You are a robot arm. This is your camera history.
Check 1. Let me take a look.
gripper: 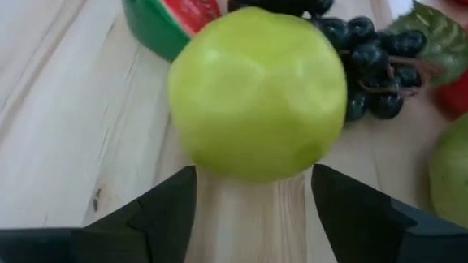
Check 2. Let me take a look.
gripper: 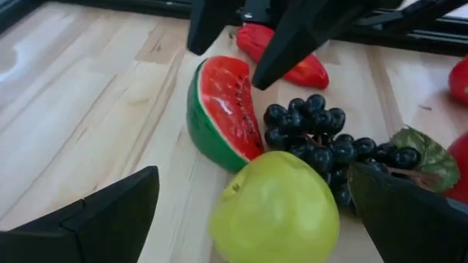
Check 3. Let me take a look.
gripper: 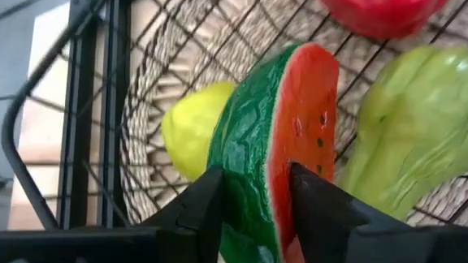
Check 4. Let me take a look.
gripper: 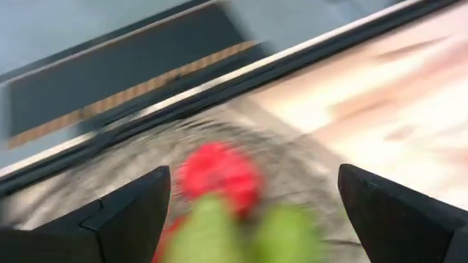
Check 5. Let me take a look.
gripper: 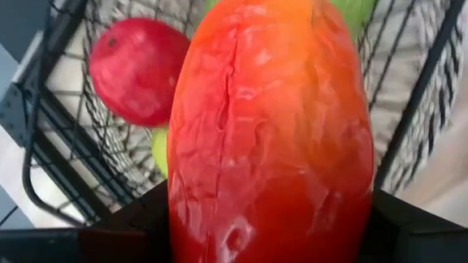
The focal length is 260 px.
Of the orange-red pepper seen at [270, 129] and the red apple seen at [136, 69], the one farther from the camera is the red apple.
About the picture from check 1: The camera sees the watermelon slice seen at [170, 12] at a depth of 14 centimeters.
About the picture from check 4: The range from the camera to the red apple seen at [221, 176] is 25 centimeters.
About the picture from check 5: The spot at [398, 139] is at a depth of 24 centimeters.
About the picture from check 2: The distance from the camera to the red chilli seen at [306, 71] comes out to 29 centimeters.
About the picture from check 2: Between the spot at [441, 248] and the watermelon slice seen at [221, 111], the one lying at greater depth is the watermelon slice seen at [221, 111].
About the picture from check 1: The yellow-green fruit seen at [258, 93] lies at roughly 8 centimeters from the camera.
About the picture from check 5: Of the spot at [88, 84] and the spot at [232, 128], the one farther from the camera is the spot at [88, 84].
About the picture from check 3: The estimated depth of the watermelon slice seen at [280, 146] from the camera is 9 centimeters.
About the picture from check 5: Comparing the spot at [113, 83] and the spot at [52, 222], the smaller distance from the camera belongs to the spot at [113, 83].
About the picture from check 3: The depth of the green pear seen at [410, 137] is 14 centimeters.
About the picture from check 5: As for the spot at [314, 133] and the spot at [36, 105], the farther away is the spot at [36, 105].
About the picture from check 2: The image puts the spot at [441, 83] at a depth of 32 centimeters.
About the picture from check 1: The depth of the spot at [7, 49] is 15 centimeters.
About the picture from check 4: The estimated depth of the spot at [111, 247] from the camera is 6 centimeters.
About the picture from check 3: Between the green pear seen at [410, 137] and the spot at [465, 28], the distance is 11 centimeters.
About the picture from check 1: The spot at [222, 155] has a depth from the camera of 9 centimeters.
